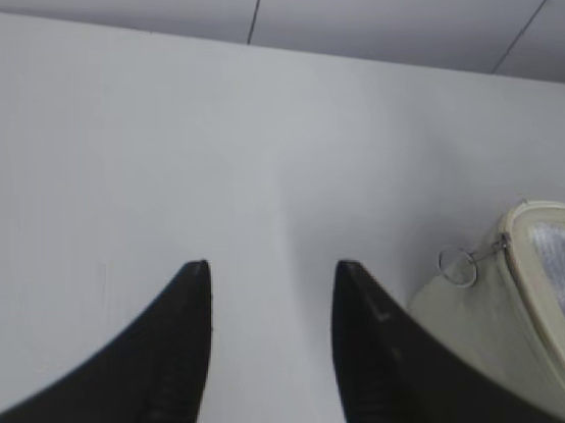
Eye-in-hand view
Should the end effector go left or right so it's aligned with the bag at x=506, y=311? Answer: The answer is right.
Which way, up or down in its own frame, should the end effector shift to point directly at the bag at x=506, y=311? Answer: Move the gripper down.
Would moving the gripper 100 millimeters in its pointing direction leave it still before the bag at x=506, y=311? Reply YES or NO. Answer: YES.
